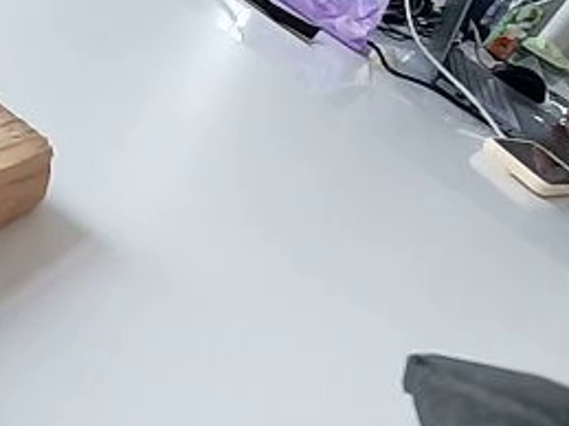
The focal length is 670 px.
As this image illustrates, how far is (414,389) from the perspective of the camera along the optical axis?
9.9 cm

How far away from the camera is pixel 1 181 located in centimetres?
18.1

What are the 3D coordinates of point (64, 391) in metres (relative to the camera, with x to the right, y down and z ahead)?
(-0.055, 0.044, 0.157)

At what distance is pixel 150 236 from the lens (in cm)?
23.8

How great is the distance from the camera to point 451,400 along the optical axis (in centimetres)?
8.9

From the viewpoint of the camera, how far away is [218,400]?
0.189 metres

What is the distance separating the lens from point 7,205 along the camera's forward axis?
19.2cm

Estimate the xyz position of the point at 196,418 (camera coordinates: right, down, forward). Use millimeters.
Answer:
(-24, 57, 178)

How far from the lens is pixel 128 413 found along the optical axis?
0.540 feet

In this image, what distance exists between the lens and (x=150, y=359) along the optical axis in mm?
186

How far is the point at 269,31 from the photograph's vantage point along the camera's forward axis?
0.562m
